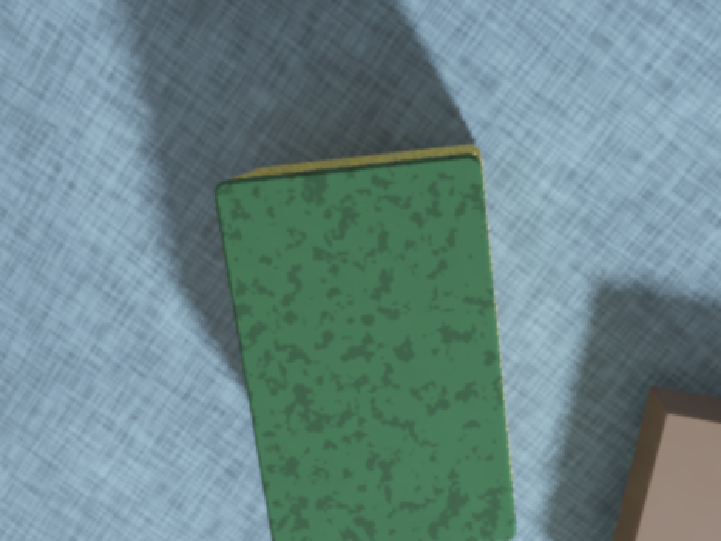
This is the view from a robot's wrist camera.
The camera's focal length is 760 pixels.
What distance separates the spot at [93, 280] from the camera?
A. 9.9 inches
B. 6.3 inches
A
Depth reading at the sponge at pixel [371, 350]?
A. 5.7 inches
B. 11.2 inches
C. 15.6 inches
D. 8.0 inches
D
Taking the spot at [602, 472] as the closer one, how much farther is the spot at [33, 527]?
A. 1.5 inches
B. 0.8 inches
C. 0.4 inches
A
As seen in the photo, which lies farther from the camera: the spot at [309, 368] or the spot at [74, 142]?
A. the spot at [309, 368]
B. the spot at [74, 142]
B
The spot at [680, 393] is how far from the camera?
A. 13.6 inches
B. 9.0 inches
B
